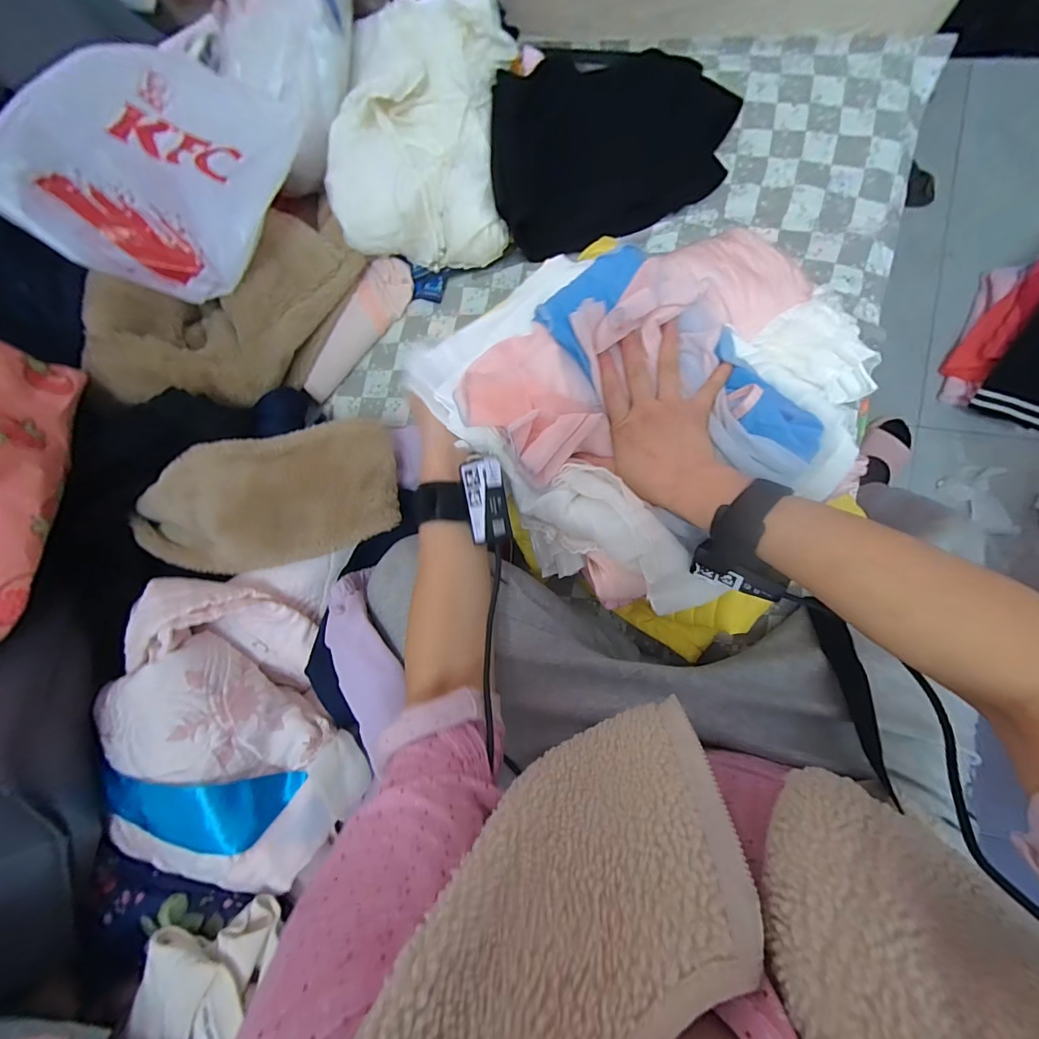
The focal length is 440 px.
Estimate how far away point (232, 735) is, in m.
0.364
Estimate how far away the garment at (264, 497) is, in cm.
47.4
